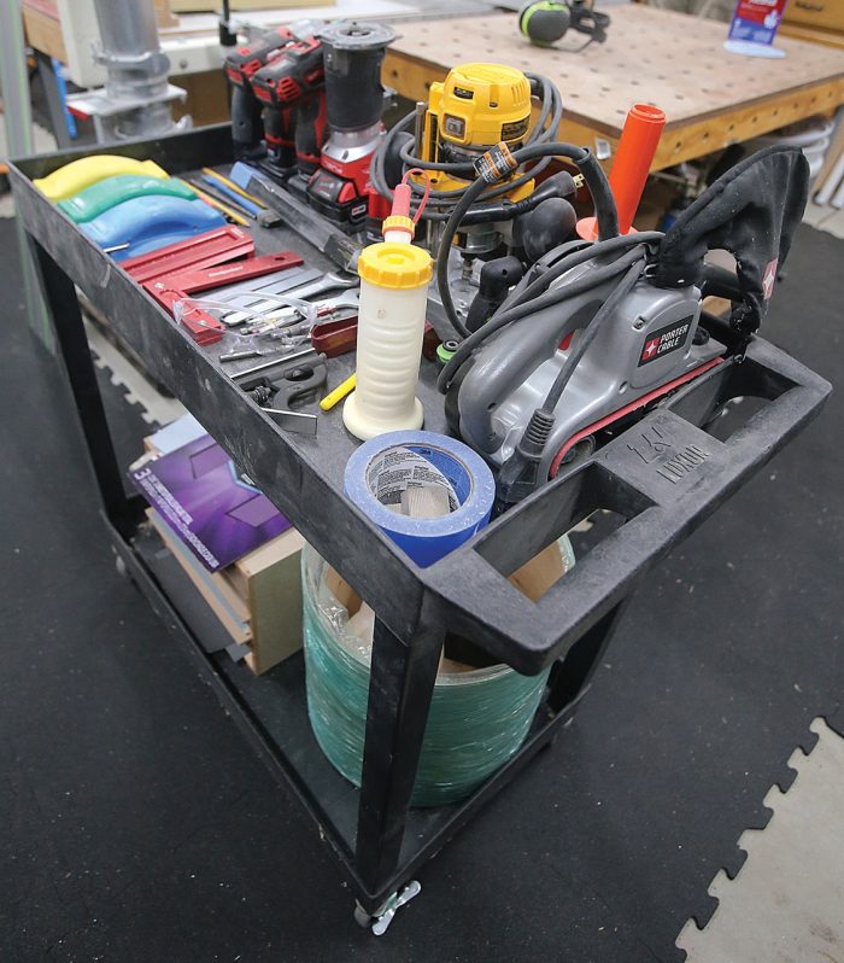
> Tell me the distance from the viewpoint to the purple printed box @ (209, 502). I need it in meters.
Depth: 1.33 m.
